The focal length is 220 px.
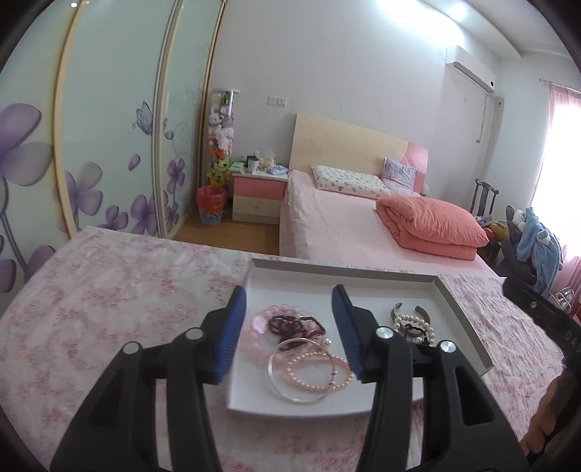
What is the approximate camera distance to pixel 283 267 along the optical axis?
1.030ft

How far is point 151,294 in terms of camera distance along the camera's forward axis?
0.250 m

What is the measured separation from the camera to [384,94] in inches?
69.83

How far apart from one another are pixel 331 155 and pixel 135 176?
167.0 centimetres

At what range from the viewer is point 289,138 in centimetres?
199.3

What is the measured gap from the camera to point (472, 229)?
1.057m

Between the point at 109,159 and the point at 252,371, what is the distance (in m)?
1.099

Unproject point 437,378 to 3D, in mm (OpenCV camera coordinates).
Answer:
(51, 49, 53)

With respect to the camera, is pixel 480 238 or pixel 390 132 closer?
pixel 480 238

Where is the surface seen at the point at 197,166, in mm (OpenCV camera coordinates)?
(-912, -693, 1989)

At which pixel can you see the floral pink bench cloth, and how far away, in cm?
[109, 298], 22.1 cm

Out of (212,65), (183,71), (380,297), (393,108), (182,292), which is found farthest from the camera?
(393,108)

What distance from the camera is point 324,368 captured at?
0.683ft

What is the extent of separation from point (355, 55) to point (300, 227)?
1.863m

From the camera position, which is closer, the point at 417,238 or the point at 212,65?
the point at 417,238

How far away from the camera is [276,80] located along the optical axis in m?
1.708

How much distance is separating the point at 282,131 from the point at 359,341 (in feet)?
7.070

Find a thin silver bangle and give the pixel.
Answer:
(291, 374)

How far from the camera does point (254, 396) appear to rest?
0.556 feet

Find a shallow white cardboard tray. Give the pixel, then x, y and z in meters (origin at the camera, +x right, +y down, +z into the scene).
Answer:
(445,314), at (0.259, 0.131, 0.290)
